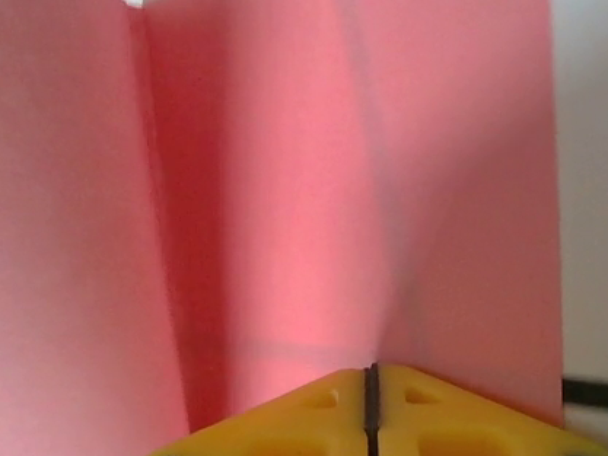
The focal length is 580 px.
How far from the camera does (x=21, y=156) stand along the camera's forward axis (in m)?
0.09

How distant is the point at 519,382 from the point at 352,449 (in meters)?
0.03

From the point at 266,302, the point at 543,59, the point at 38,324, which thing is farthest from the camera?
the point at 266,302

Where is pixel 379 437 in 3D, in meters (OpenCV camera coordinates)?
(0.009, 0.025, 0.069)

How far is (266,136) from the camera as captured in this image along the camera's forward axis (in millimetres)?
105

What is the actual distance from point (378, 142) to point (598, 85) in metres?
0.03

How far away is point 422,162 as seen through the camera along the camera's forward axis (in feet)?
0.26

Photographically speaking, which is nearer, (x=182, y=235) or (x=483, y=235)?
(x=483, y=235)

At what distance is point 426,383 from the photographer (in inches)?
3.23

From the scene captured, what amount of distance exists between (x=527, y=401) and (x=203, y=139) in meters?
0.08

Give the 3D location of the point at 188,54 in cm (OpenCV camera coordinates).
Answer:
(-2.3, -3.6, 11.8)

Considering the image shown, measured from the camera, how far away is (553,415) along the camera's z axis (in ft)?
0.24

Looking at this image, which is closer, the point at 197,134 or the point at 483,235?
the point at 483,235

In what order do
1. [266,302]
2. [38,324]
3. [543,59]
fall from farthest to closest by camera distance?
[266,302] → [38,324] → [543,59]

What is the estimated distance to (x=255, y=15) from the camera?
0.327 ft

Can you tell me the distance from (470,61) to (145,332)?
3.05 inches

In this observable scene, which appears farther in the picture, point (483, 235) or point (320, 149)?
point (320, 149)

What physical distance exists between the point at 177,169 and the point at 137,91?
0.062ft

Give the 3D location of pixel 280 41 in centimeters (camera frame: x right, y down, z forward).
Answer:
(-0.4, -3.2, 9.6)

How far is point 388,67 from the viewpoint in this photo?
0.263 feet

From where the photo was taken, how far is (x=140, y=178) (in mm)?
115

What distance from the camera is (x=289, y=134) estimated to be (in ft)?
0.33
